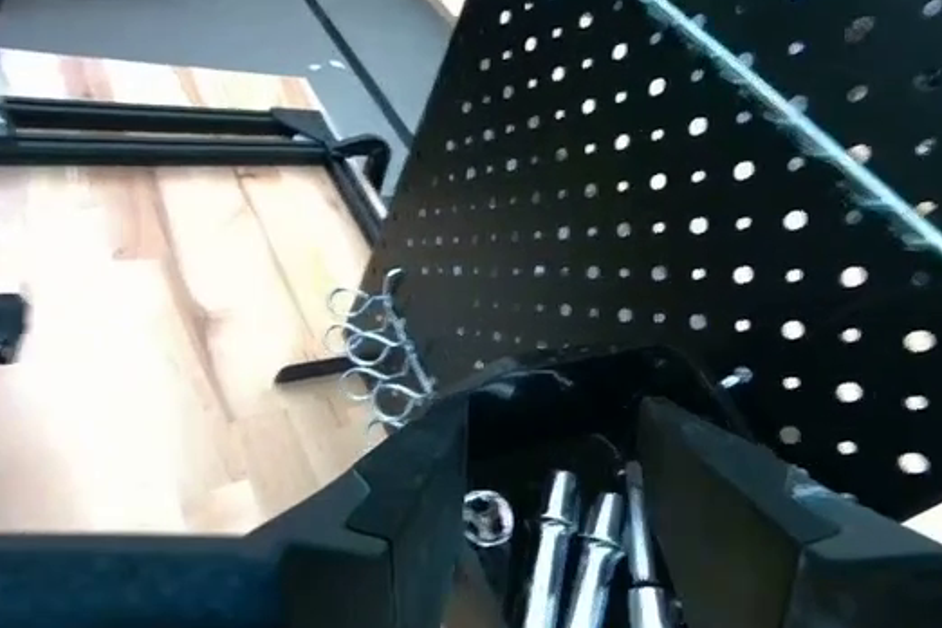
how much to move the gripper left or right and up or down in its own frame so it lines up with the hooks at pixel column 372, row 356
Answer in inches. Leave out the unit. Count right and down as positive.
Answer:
[-4.1, 4.7]
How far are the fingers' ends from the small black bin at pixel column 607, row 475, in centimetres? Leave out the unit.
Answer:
11.5
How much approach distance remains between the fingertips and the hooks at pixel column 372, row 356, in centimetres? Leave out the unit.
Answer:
28.7
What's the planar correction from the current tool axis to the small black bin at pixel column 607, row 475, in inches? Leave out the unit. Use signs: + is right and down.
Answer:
[1.1, 2.9]
